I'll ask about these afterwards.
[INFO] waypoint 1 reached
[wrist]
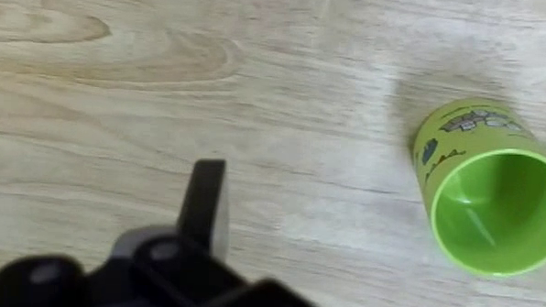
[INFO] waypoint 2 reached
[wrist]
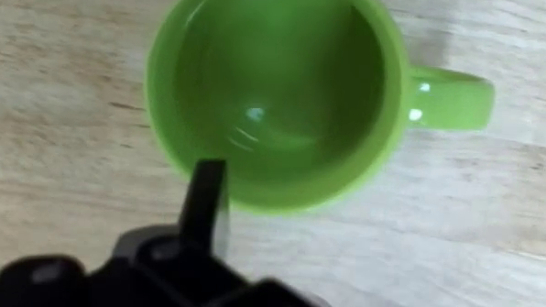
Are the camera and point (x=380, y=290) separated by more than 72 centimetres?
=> No.
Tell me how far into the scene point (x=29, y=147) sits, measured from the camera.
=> 32 centimetres from the camera.
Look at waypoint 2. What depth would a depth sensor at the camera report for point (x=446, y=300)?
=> Roughly 33 centimetres.
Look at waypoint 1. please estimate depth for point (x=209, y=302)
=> 10 centimetres from the camera.
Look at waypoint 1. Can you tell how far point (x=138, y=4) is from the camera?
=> Roughly 46 centimetres from the viewpoint.
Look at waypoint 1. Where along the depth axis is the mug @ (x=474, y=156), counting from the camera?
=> Its depth is about 39 centimetres.
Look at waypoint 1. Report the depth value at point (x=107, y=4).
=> Roughly 46 centimetres from the viewpoint.
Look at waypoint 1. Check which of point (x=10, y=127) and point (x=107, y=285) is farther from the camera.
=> Looks like point (x=10, y=127).
